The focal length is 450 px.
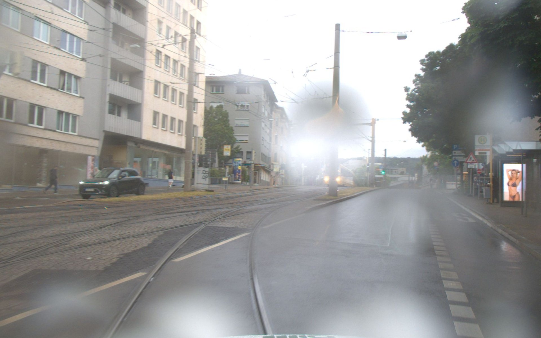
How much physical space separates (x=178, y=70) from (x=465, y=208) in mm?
32747

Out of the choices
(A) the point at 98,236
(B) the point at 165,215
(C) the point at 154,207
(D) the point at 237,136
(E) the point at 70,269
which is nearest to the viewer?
(E) the point at 70,269

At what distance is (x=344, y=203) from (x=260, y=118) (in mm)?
57004

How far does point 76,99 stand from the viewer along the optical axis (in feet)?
110

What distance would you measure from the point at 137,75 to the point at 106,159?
7555 mm

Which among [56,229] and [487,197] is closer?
[56,229]

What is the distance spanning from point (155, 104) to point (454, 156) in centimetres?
2744

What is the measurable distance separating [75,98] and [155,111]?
9.64 meters

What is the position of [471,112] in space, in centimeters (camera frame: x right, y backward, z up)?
(1404, -3252, 364)

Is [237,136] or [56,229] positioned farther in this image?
[237,136]

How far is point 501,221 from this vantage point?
14.5 metres

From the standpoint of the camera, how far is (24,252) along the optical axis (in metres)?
7.90

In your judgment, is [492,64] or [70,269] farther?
[492,64]

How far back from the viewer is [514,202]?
21.3 metres

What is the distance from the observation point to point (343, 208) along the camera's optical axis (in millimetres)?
19867

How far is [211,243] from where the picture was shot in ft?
30.3

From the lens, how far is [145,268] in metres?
6.89

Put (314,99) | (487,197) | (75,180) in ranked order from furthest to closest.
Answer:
1. (75,180)
2. (314,99)
3. (487,197)

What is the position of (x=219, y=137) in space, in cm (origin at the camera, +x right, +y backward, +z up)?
(-874, -7238, 442)

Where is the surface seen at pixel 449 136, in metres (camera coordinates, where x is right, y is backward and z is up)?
(14.02, -36.60, 2.29)

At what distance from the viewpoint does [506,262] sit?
27.8 ft

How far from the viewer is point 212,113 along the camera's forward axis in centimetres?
7340

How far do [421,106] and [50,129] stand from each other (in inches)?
1025
